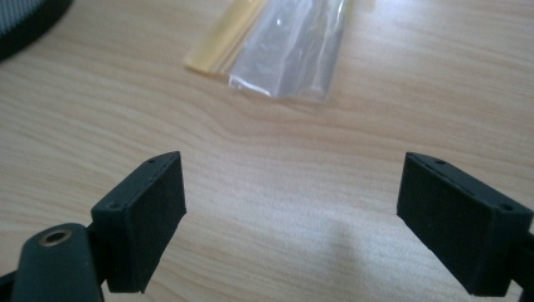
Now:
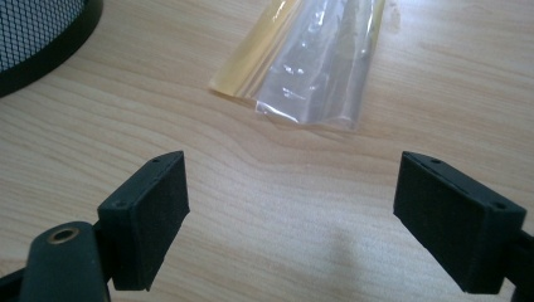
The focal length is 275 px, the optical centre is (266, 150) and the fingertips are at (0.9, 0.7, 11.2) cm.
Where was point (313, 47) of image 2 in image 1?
[287, 24]
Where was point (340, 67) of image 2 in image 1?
[313, 42]
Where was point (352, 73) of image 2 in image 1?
[324, 48]
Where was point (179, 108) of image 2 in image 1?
[154, 85]
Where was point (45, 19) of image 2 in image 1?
out of view
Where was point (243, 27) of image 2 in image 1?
[219, 5]
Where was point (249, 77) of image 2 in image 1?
[225, 54]
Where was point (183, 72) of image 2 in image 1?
[158, 50]
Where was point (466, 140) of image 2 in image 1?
[435, 111]
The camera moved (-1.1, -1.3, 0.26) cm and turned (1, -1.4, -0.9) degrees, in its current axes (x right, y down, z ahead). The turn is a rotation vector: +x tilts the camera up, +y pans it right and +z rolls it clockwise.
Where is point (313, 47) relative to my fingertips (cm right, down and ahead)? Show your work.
In image 1: (287, 24)
Lens distortion: small
Without the rotation = (287, 24) rotated by (-1, 1.4, 0.9) degrees = (296, 30)
Disparity in x = 296 − 313 = -17 px
Pixels from centre = 296 − 266 = 30 px
Depth = (focal length × move right − pixels from centre × move ahead) ÷ disparity = (275 × (-1.1) − 30 × 0.26) ÷ (-17) = (-302.5 − 7.8) ÷ (-17) = -310.3 ÷ (-17) = 18.3 cm
Right of the camera = (x − centre x) × depth ÷ focal length = (313 − 266) × 18.3 ÷ 275 = 3.1 cm
Down from the camera = (y − centre y) × depth ÷ focal length = (47 − 150) × 18.3 ÷ 275 = -6.9 cm
Offset = (right, down, depth) − fingertips = (3.1, -6.9, 18.3) − (0.9, 0.7, 11.2) = (2.2, -7.6, 7.1) cm
If I closed now, would that point be between the fingertips? no
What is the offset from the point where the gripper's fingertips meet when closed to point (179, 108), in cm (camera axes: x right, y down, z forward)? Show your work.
In image 1: (154, 85)
Lens distortion: small
Without the rotation = (154, 85) rotated by (-1, 1.4, 0.9) degrees = (163, 89)
Disparity in y = 89 − 108 = -19 px
Pixels from centre = 89 − 150 = -61 px
Depth = (focal length × move down − pixels from centre × move ahead) ÷ disparity = (275 × (-1.3) − (-61) × 0.26) ÷ (-19) = (-357.5 − (-15.86)) ÷ (-19) = -341.64 ÷ (-19) = 18.0 cm
Right of the camera = (x − centre x) × depth ÷ focal length = (179 − 266) × 18.0 ÷ 275 = -5.7 cm
Down from the camera = (y − centre y) × depth ÷ focal length = (108 − 150) × 18.0 ÷ 275 = -2.7 cm
Offset = (right, down, depth) − fingertips = (-5.7, -2.7, 18.0) − (0.9, 0.7, 11.2) = (-6.6, -3.4, 6.8) cm
If I closed now, would that point be between the fingertips? no
